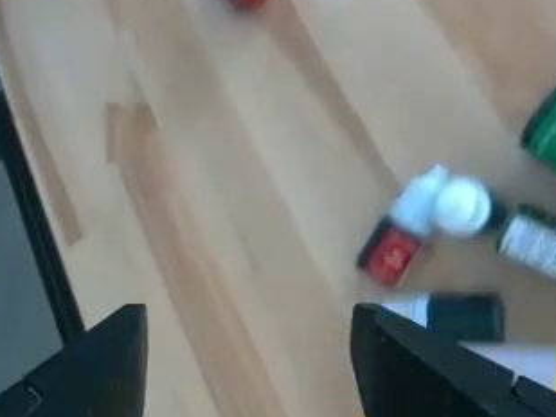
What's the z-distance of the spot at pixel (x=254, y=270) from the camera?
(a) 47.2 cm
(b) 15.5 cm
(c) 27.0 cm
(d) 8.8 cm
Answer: c
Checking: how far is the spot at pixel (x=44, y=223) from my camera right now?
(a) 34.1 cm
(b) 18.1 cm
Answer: a
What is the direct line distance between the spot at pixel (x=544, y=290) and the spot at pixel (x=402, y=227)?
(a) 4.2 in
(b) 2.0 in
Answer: b
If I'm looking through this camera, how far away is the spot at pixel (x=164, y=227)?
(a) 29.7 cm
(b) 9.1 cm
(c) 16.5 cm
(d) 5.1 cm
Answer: a
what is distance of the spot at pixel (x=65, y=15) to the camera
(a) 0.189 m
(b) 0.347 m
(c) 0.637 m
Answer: b
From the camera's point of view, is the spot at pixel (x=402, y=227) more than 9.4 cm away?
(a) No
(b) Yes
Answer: b
